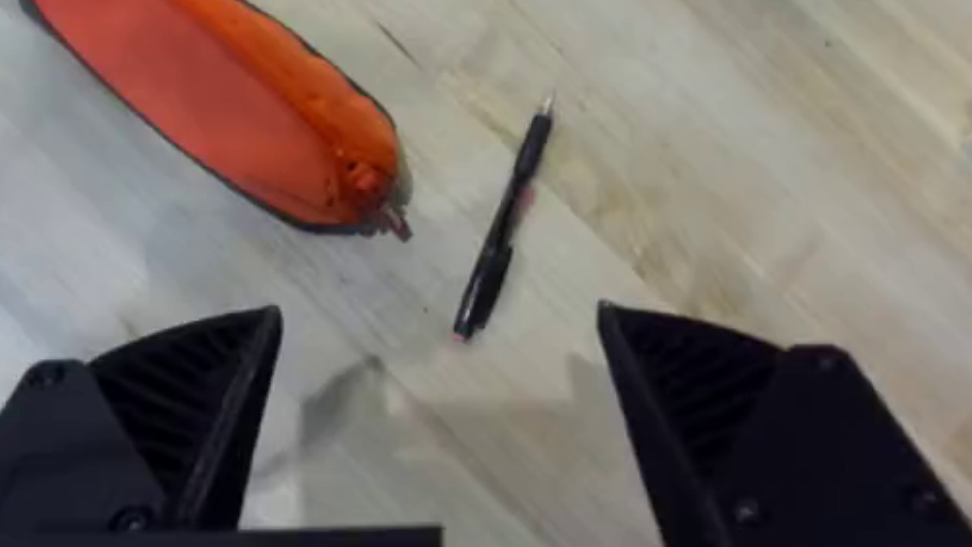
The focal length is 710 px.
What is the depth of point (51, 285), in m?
0.369
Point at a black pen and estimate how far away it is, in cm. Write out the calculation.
Location: (501, 223)
Edges: (464, 338), (552, 109)
Apparent size = √((552 - 464)² + (338 - 109)²) = 245 px
Physical size ≈ 13.4 cm
Distance = focal length · physical size / apparent size = 710 · 13.4 / 245 = 38.8 cm
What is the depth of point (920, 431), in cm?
37.2
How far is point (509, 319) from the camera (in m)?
0.374
